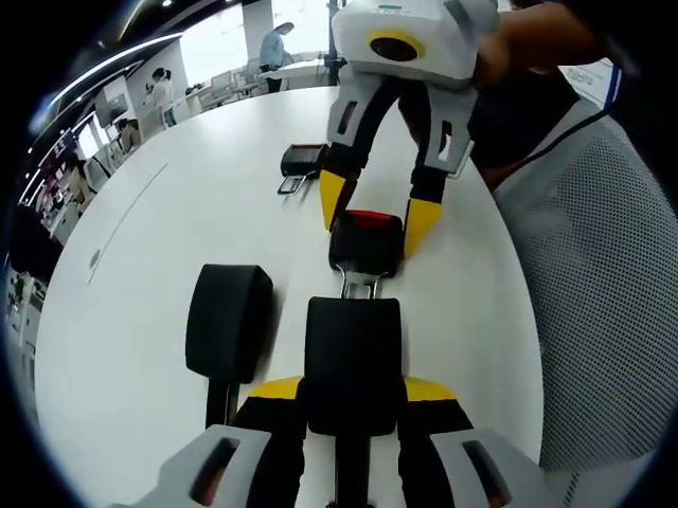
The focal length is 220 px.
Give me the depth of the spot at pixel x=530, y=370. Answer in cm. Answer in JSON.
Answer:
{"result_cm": 11.9}
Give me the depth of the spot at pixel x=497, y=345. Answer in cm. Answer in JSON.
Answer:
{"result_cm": 13.3}
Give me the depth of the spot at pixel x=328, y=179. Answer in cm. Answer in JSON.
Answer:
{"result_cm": 16.4}
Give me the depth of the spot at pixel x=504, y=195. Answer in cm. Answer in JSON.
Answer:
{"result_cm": 21.3}
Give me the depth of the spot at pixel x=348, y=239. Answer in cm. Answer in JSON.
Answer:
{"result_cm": 15.7}
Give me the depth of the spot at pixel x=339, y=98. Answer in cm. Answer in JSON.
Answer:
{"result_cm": 13.7}
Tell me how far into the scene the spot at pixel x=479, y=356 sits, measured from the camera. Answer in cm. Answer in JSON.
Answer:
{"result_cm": 13.1}
